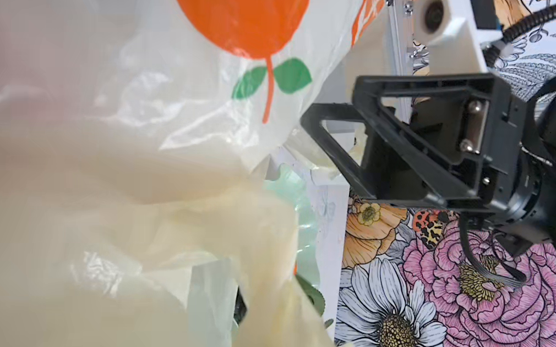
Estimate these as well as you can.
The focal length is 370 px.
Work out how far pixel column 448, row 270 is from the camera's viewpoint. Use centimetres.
Around 81.9 centimetres.

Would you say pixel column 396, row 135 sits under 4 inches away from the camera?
No

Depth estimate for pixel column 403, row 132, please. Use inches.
7.7 inches.

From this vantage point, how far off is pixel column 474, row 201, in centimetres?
Estimated at 20.7 centimetres.

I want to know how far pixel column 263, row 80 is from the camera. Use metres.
0.125 metres or so.

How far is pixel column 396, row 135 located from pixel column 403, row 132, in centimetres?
Best guess: 0.5 centimetres.

